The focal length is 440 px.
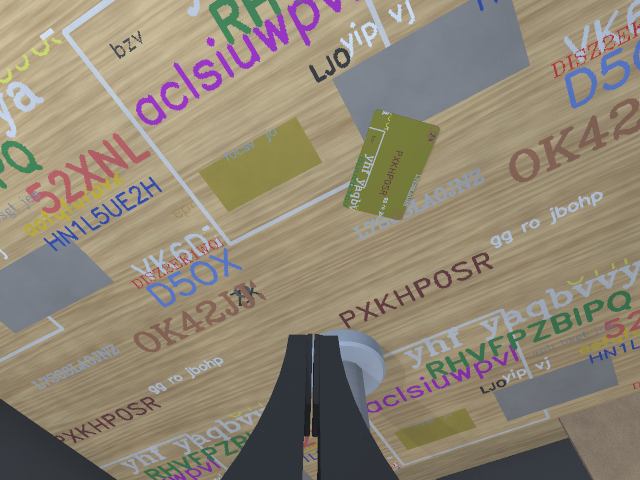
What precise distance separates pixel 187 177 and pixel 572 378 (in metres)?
0.466

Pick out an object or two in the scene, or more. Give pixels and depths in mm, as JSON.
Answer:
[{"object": "card", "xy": [390, 164], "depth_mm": 354}]

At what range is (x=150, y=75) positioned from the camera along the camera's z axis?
0.315 metres

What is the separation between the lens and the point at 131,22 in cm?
29.7

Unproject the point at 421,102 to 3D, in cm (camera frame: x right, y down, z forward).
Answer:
(7.7, -10.4, 32.9)

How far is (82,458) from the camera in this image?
0.564m

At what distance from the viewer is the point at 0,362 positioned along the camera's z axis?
46.2 cm

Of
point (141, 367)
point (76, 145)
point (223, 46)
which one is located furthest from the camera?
point (141, 367)

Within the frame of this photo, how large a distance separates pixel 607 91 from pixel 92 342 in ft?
1.688

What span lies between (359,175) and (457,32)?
4.88 inches

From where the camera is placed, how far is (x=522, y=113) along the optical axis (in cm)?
33.5

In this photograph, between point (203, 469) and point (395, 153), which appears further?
point (203, 469)

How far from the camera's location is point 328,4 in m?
0.294

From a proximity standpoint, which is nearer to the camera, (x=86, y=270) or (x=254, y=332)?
(x=86, y=270)

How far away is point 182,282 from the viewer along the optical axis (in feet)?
1.352

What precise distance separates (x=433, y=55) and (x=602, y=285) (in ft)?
0.935

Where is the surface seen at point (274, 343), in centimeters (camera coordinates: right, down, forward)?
(-4.7, 10.8, 45.6)

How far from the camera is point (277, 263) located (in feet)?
1.323
